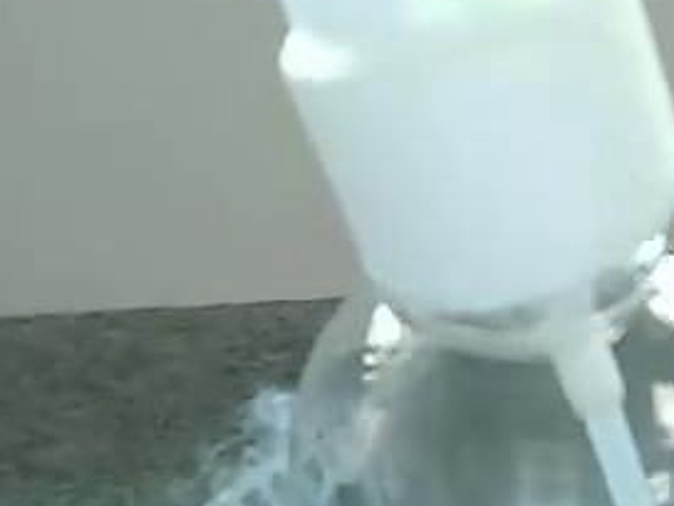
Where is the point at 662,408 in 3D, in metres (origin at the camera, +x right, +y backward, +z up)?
(0.027, -0.092, -0.013)

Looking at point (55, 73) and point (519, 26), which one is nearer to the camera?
point (519, 26)

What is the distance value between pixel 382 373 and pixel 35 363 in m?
0.371

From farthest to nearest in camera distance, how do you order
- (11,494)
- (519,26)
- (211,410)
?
1. (211,410)
2. (11,494)
3. (519,26)

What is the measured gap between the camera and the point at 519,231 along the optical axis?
0.282 feet

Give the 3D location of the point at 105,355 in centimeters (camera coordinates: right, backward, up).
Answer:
(-9.1, -45.2, -4.1)

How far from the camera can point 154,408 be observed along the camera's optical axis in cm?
42.5

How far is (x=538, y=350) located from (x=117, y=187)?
358 millimetres

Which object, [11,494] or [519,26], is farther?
[11,494]

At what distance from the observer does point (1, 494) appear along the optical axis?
378 mm

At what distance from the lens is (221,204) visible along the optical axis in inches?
17.52

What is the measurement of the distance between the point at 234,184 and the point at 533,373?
1.177 ft

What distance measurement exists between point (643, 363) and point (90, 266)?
0.372 meters

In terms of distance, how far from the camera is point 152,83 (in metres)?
0.416

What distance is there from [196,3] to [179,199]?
0.251 feet

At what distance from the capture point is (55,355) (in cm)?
45.0

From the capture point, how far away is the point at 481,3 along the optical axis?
80 millimetres

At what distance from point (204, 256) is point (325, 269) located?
0.168 feet

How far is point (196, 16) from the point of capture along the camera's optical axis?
0.409 metres

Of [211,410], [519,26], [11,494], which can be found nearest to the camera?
[519,26]

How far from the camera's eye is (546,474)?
0.299 ft

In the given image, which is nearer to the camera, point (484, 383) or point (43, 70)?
point (484, 383)

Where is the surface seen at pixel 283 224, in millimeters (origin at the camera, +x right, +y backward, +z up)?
(-21, -455, 12)
